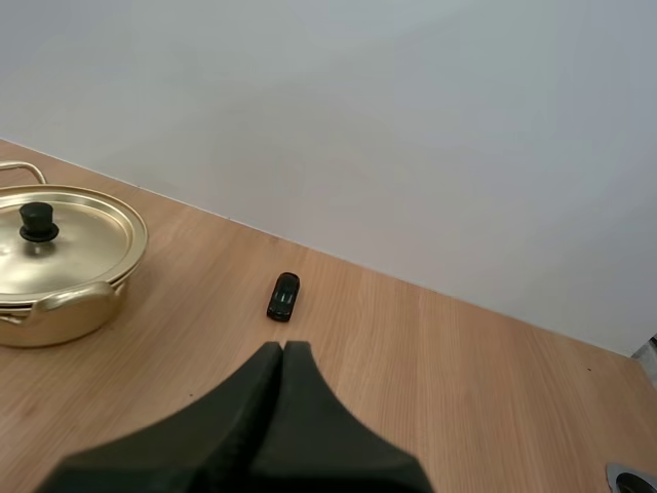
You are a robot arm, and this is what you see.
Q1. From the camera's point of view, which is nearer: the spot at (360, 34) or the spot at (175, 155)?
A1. spot at (360, 34)

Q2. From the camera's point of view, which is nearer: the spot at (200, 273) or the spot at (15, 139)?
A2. spot at (200, 273)

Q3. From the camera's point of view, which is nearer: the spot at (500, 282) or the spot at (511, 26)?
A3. spot at (511, 26)

